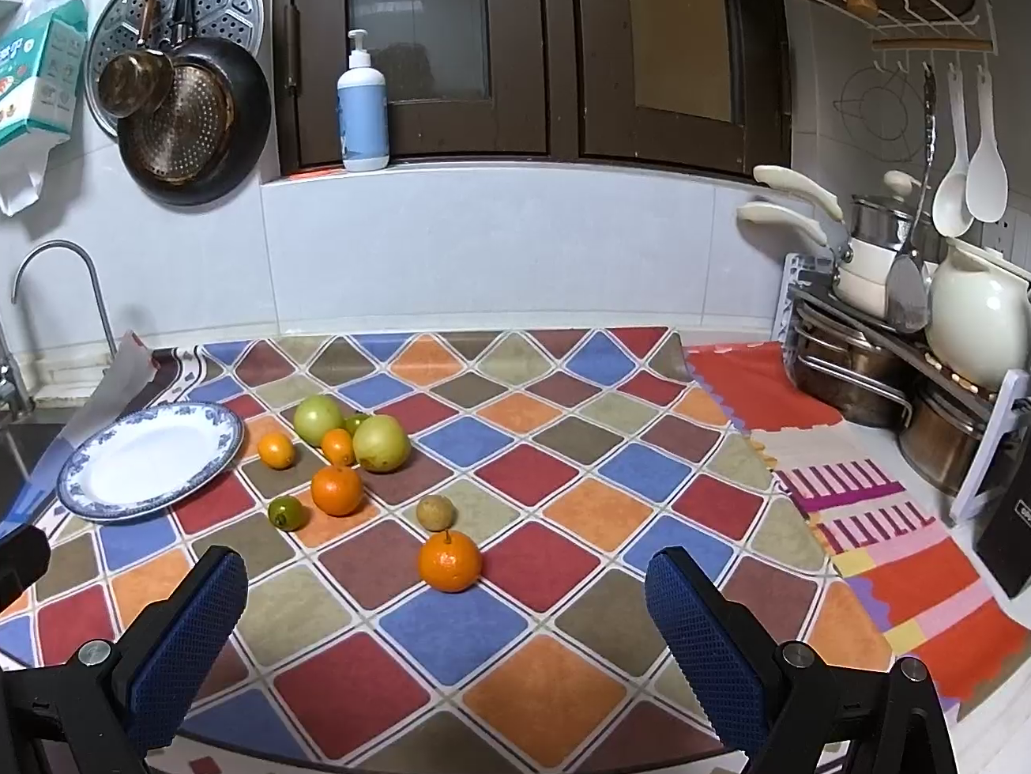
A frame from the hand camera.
1. So how far away from us is the plate seen at [159, 454] in this picture? (Unit: centimetres)
45.2
2. How far does the orange seen at [449, 560] lie from the point of view of this shot? (Unit: centimetres)
29.4
3. Hey, how wide's the orange seen at [449, 560]? (Unit: centimetres)
4.0
